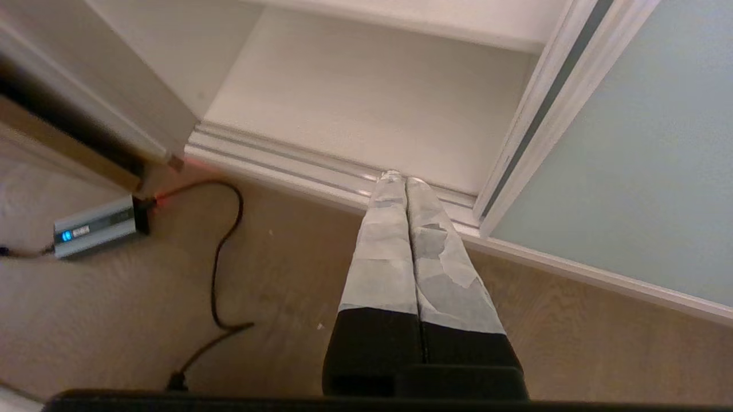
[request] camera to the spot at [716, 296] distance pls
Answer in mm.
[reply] Around 699 mm.
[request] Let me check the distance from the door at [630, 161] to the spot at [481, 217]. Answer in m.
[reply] Straight line: 0.395 m.
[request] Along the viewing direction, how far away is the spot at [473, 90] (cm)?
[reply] 94.0 cm.
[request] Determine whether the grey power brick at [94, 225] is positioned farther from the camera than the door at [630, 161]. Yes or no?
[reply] yes
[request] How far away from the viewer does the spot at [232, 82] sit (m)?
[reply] About 1.016 m.
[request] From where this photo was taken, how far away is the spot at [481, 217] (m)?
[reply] 0.794 m or so.
